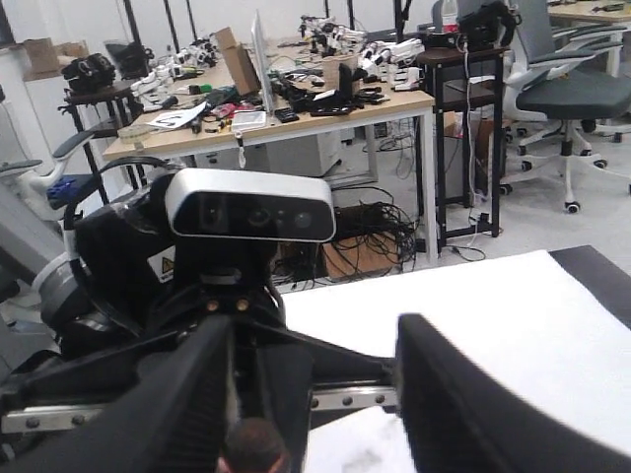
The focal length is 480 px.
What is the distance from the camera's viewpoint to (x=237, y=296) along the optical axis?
0.718ft

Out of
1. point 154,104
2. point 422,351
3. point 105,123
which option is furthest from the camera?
point 105,123

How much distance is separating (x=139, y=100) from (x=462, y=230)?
5.549 feet

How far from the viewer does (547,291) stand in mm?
678

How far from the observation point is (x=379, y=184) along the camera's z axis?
10.071 ft

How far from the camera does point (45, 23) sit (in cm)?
444.4

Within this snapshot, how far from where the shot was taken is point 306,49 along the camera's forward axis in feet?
12.175

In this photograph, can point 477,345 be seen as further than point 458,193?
No

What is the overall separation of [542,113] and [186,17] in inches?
133.00

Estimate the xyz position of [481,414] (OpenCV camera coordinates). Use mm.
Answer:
(25, 31, 75)

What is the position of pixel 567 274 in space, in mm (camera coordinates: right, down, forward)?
(365, 87, 707)

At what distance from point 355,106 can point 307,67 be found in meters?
0.986

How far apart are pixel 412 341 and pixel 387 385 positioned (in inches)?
4.48

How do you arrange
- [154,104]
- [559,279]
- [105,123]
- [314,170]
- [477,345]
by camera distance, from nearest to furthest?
[477,345]
[559,279]
[154,104]
[105,123]
[314,170]

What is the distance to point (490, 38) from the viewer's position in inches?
76.03

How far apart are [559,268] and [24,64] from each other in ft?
15.386

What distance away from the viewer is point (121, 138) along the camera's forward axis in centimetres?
184.3

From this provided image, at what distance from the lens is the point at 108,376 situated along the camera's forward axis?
189mm

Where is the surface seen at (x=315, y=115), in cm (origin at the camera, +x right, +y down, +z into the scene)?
(-0.6, -36.9, 179.8)

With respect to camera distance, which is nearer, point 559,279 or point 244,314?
point 244,314

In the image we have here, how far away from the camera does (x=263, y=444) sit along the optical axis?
0.153m

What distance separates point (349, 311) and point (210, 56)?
3.040 m

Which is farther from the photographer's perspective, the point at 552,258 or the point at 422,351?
the point at 552,258
